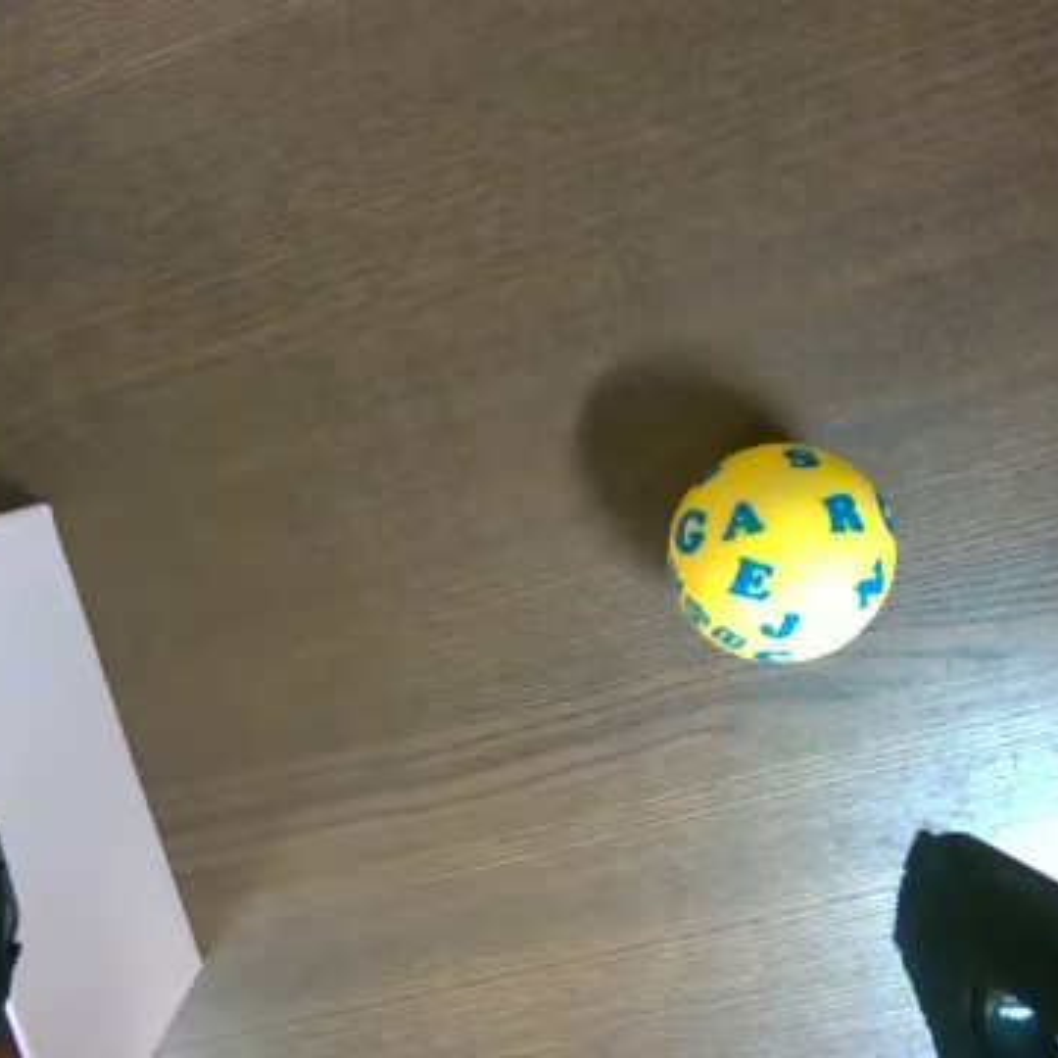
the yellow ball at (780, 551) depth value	262 millimeters.
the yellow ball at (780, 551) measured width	64 millimeters.
